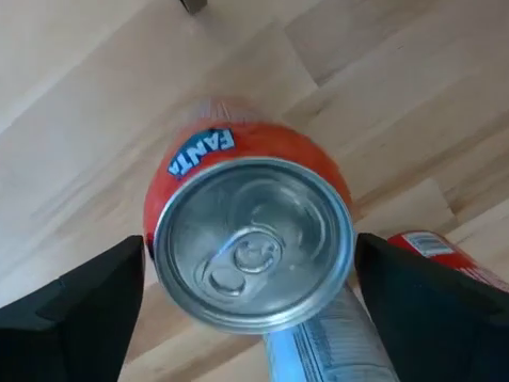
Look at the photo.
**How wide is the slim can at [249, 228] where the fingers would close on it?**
6.2 centimeters

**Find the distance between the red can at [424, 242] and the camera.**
About 20.9 centimeters.

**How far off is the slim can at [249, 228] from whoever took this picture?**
I'd say 9.4 centimeters.

